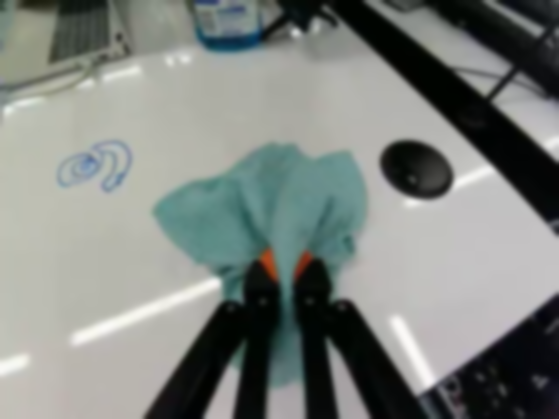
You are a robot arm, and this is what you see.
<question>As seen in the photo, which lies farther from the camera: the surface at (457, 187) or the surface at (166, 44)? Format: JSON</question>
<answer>{"value": "surface at (166, 44)"}</answer>
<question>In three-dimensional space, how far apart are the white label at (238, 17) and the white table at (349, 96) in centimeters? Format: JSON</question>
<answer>{"value_cm": 20.9}</answer>
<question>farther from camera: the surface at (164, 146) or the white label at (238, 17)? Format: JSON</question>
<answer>{"value": "white label at (238, 17)"}</answer>
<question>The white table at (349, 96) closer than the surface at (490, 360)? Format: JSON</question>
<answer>{"value": true}</answer>
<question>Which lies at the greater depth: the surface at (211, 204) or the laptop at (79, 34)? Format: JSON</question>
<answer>{"value": "laptop at (79, 34)"}</answer>
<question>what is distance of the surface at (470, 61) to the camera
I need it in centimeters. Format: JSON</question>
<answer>{"value_cm": 35.1}</answer>
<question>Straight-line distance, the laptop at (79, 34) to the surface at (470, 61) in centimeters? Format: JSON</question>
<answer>{"value_cm": 68.9}</answer>
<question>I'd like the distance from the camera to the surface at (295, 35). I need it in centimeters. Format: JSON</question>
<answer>{"value_cm": 37.8}</answer>
